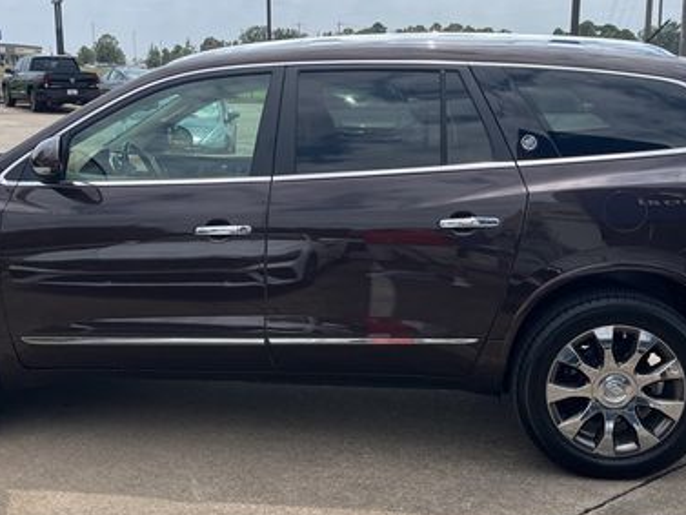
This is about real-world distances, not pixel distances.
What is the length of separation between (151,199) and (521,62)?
1.69 m

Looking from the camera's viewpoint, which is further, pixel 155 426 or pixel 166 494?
pixel 155 426

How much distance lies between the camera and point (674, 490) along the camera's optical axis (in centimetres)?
395

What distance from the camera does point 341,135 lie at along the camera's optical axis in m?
4.06

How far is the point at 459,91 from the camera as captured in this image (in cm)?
404

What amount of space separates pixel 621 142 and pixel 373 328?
1.30 metres

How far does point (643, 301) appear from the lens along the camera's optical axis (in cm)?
392

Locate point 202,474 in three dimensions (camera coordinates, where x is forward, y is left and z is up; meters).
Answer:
(4.00, 0.60, -0.92)

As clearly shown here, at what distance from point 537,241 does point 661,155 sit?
0.63m

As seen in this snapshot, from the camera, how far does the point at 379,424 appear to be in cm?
459

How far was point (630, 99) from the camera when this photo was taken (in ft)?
13.2

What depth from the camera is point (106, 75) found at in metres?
27.8

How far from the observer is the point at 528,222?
12.7 feet

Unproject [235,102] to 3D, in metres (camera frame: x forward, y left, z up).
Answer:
(4.17, 0.48, 0.69)

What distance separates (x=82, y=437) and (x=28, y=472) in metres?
0.39

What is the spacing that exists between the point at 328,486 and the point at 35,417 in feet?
5.34

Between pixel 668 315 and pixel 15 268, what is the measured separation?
278cm

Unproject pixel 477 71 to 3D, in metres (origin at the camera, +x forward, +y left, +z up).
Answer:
(4.04, -0.58, 0.80)

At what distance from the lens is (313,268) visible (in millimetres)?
3956
